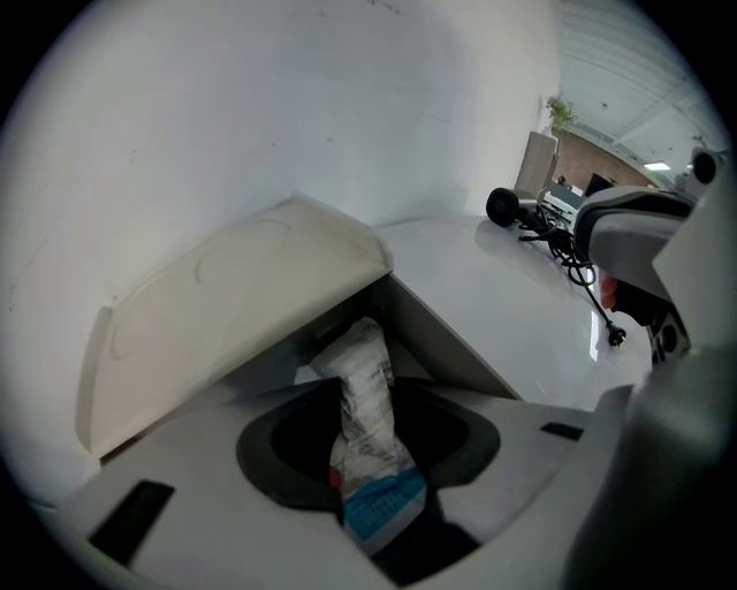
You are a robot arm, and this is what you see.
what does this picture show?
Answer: a fisheye view of a crumpled white and blue packet held at a gripper, in front of an open compartment with an off-white flap.
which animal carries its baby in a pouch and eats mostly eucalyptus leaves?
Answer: a koala
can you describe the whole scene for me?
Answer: a crumpled packet with a blue end sits in the middle of a grey and black gripper, by an open box-like compartment with an off-white flap against a pale wall. to the right is a shiny white surface with a bundled black cable and plug on it. further back there's a room with a plant, a brownish wall and a ceiling light.
nearer the camera? the spot at pixel x=288, y=142 or the spot at pixel x=270, y=259
Answer: The spot at pixel x=270, y=259.
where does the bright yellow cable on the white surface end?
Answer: the cable is black, not yellow, and it ends in a plug.
Distance from the raised lid located at x=219, y=311 to the spot at pixel x=270, y=259? Report lengths in centimetres. Roughly is fine.
Answer: 5cm.
